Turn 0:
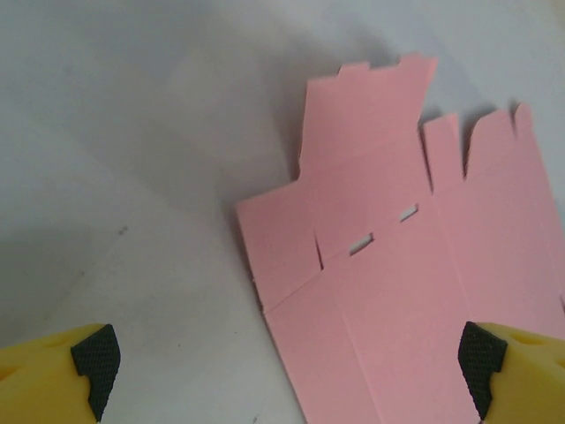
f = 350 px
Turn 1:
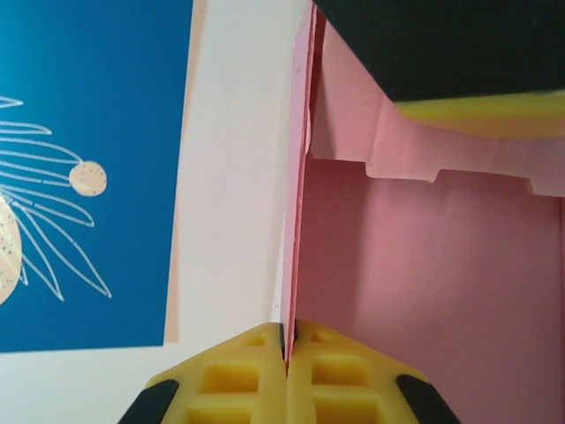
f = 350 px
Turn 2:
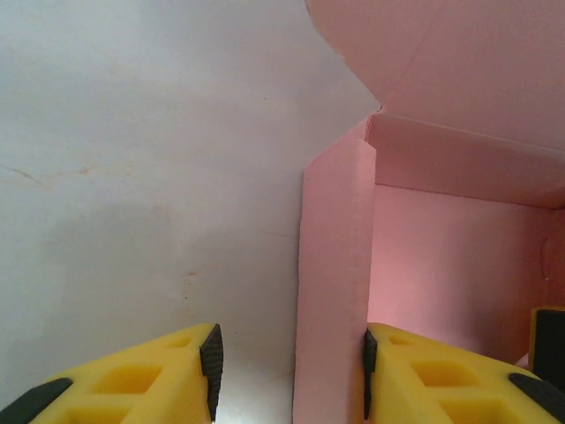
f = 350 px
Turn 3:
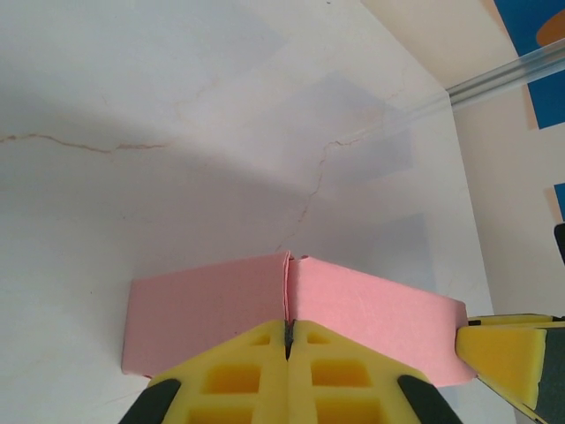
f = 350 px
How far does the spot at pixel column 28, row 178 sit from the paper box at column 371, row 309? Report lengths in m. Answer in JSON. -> {"result_m": 0.148}
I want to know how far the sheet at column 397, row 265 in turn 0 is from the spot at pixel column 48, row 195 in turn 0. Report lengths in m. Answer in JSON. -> {"result_m": 0.164}
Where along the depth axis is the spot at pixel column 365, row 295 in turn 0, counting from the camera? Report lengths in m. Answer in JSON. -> {"result_m": 0.175}
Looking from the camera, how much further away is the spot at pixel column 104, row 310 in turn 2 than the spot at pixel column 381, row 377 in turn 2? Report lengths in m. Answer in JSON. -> {"result_m": 0.023}
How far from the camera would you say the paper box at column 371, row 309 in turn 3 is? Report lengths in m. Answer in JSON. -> {"result_m": 0.133}
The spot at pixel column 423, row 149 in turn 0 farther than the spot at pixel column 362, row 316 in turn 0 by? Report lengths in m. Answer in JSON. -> {"result_m": 0.046}
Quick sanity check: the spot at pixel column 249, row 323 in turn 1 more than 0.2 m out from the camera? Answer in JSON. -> {"result": true}
